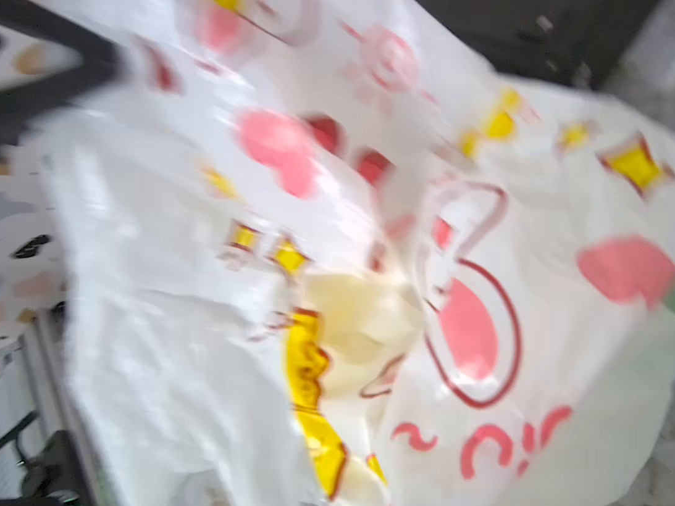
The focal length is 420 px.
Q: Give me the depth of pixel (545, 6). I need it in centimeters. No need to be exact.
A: Around 25 cm.
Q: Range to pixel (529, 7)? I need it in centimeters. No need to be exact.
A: Around 25 cm.
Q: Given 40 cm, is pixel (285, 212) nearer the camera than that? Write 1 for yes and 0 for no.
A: 1
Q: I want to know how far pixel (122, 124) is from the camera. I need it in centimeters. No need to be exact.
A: Around 20 cm.
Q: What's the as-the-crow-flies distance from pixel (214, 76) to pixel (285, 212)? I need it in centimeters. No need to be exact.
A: Around 5 cm.
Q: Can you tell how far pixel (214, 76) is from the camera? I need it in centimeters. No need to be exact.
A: Around 17 cm.
